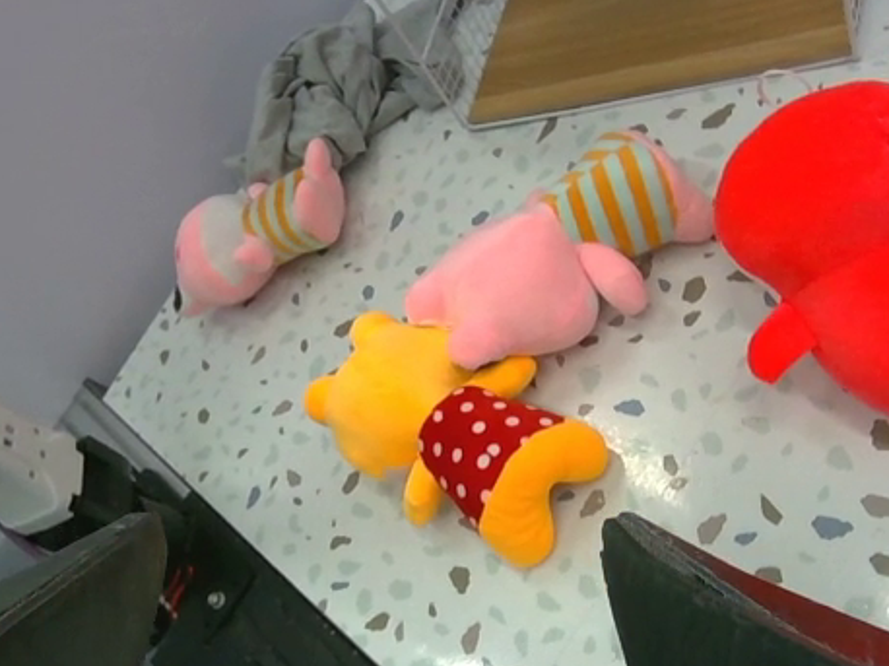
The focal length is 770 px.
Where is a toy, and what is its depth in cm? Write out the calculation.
Location: (847, 200)
Edge pixels: (854, 84), (854, 393)
Span in pixels = 393 - 84 = 309 px
Real span ~ 15.4 cm
Depth = focal length * real span / span in pixels = 770 * 15.4 / 309 = 38.4 cm
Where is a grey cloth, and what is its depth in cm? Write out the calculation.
Location: (346, 78)
Edge pixels: (247, 147), (450, 21)
Span in pixels = sqrt((450 - 247)**2 + (147 - 21)**2) = 239 px
Real span ~ 23.1 cm
Depth = focal length * real span / span in pixels = 770 * 23.1 / 239 = 74.4 cm
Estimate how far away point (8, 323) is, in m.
0.777
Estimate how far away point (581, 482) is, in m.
0.487
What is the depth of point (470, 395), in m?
0.481
